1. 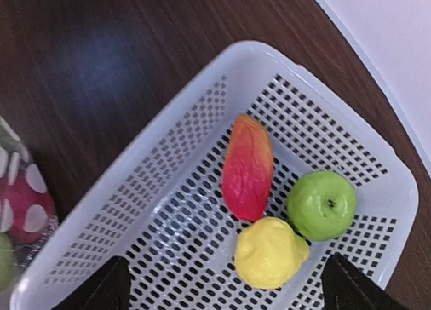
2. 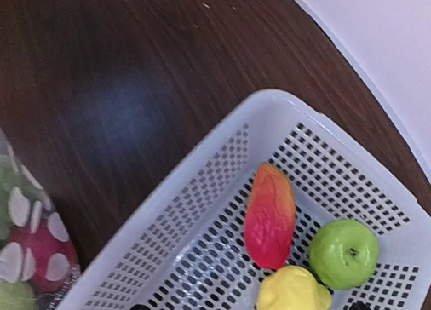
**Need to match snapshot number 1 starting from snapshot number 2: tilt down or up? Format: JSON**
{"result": "down"}

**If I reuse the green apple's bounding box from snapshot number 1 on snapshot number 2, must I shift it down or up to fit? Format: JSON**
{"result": "down"}

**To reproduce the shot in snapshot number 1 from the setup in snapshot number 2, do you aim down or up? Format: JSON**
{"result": "down"}

